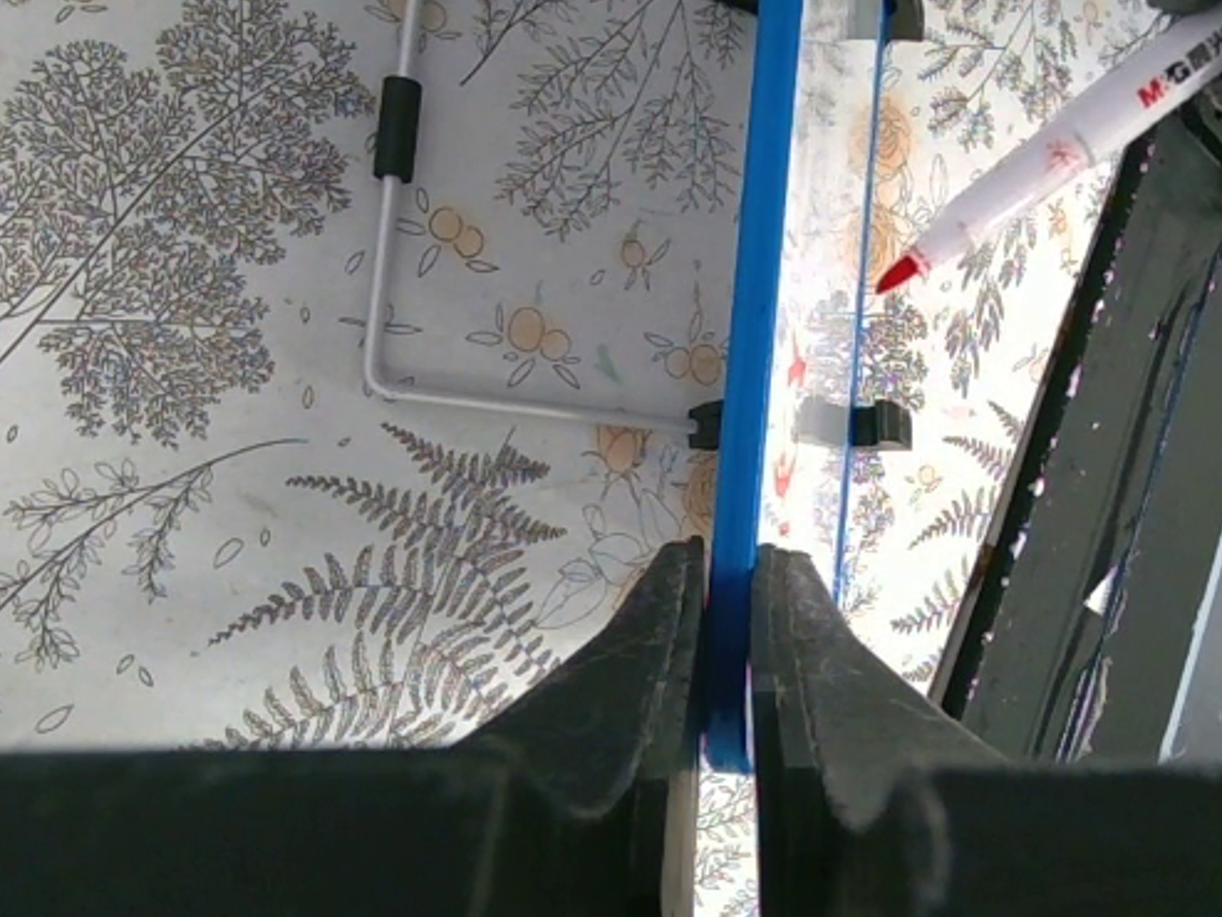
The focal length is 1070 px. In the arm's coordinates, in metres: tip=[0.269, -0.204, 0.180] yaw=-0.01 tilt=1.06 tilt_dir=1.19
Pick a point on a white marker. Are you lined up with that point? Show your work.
White marker: at (1119, 107)
Spot straight below the gripper: (411, 547)
Offset right in the image ≈ 0.043 m
Offset up in the image ≈ 0.065 m
Image right, in the arm's axes = (cos(yaw), sin(yaw)) = (cos(-0.01), sin(-0.01)) = (1.000, -0.010)
Image up, in the arm's axes = (-sin(yaw), cos(yaw)) = (0.010, 1.000)
Move = offset right * image right + offset up * image up = 0.043 * (1.000, -0.010) + 0.065 * (0.010, 1.000) = (0.044, 0.065) m
Target = tip + move = (0.269, -0.204) + (0.044, 0.065) = (0.313, -0.139) m
Length of the move = sqrt(0.044^2 + 0.065^2) = 0.078 m
Lined up (within 0.02 m)? 0.078 >= 0.02, so no
